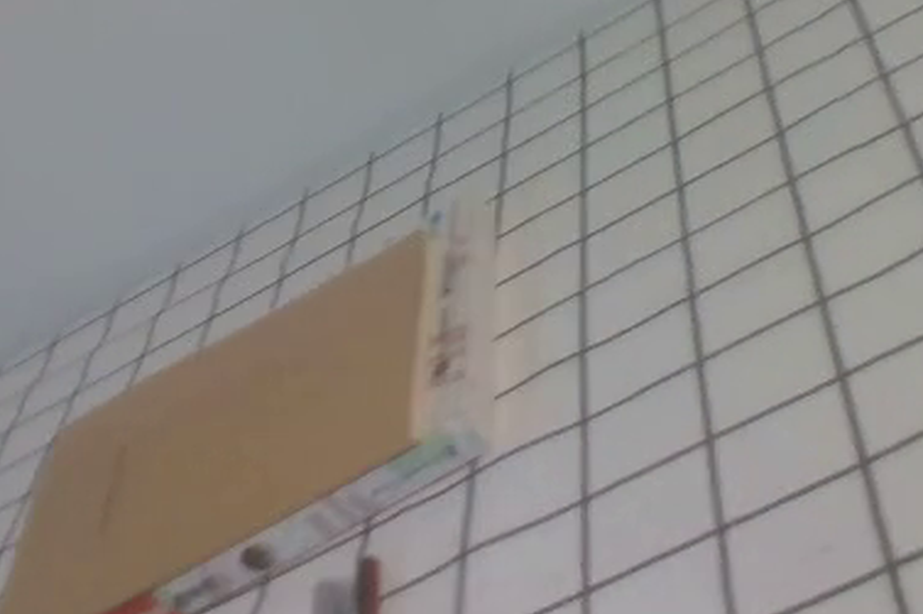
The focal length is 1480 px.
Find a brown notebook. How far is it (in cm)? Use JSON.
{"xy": [224, 463], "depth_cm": 59.4}
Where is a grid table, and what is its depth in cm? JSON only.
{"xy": [921, 243], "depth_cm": 48.4}
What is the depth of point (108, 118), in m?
0.835
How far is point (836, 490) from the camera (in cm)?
41.7
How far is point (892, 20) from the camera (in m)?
0.617
